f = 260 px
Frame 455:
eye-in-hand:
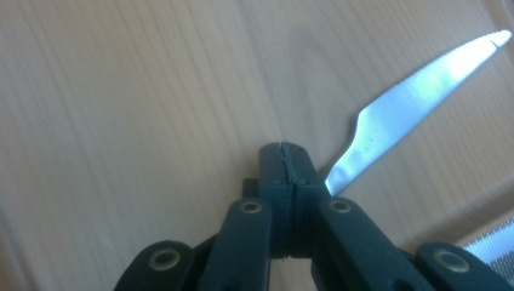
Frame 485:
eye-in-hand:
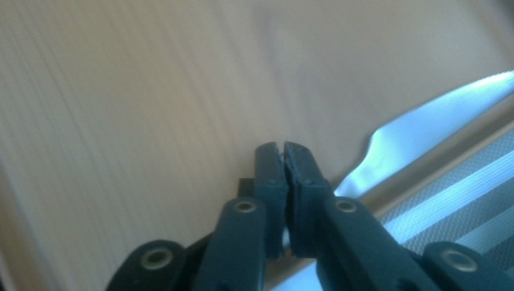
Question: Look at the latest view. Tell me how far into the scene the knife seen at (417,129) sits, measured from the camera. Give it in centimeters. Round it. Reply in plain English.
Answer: Somewhere near 13 cm.

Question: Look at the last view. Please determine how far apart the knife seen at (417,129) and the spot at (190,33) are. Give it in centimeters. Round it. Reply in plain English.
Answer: My estimate is 12 cm.

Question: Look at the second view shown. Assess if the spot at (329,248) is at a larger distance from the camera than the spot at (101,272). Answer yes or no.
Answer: no

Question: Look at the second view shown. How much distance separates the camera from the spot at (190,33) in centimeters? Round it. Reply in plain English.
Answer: The spot at (190,33) sits about 13 cm away.

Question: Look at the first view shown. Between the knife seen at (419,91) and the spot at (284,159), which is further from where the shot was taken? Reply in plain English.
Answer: The knife seen at (419,91) sits farther back.

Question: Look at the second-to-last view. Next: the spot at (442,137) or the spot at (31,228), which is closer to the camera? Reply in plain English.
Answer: The spot at (31,228) sits closer.

